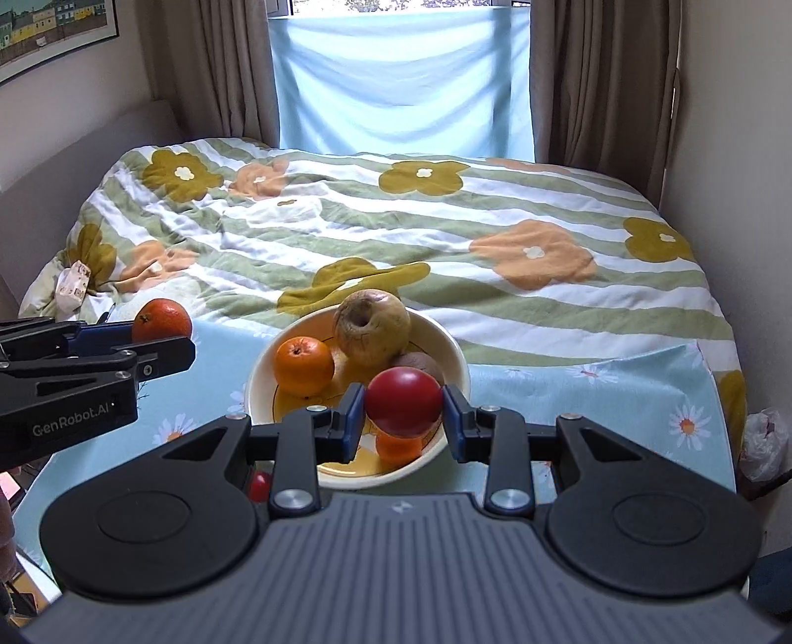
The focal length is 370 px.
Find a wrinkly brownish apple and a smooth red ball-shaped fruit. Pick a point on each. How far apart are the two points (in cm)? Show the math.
Wrinkly brownish apple: pixel (372, 320), depth ≈ 32.0 cm
Smooth red ball-shaped fruit: pixel (402, 401), depth ≈ 12.5 cm
Difference across the image ≈ 3.1 cm
Depth difference = 32.0 - 12.5 = 19.5 cm
Total distance = sqrt(difference across the image^2 + depth difference^2) = sqrt(3.1^2 + 19.5^2) = 19.7 cm
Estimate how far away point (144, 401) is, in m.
0.33
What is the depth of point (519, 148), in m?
1.40
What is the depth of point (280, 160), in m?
1.24
